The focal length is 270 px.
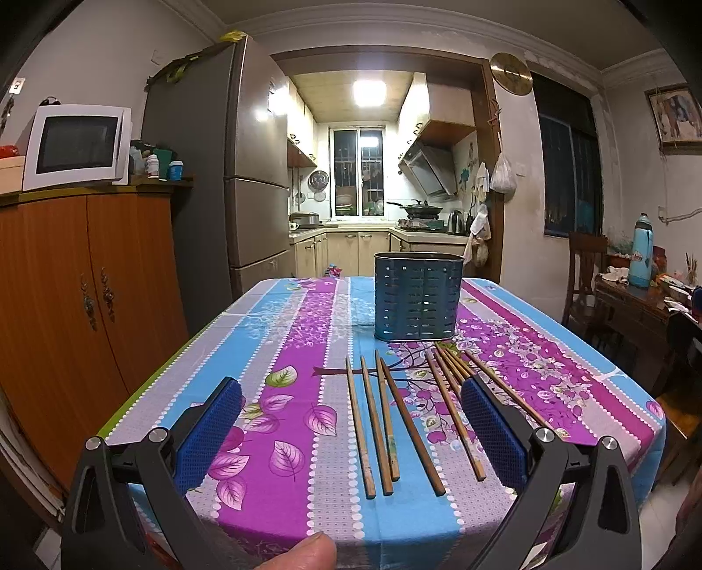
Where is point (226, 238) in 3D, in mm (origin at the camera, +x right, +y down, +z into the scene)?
(-469, -229, 934)

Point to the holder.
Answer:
(417,298)

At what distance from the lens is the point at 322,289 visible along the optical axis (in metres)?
0.747

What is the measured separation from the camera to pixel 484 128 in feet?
4.598

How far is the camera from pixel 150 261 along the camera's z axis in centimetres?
74.8

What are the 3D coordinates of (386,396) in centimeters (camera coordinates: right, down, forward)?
(4.4, 11.7, 30.7)

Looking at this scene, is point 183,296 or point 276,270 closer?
point 183,296

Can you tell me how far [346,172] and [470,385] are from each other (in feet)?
12.754

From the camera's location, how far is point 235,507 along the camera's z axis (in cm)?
15.7

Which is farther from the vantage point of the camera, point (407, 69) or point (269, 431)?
point (407, 69)

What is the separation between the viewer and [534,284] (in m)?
1.572

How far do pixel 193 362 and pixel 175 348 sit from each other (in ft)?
2.248

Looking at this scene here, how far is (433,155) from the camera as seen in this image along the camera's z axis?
2159mm

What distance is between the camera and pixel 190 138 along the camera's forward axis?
83.5cm

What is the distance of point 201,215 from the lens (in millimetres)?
920

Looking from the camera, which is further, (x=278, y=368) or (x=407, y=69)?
(x=407, y=69)

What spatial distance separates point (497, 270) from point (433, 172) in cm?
118.6

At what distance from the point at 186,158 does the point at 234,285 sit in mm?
592
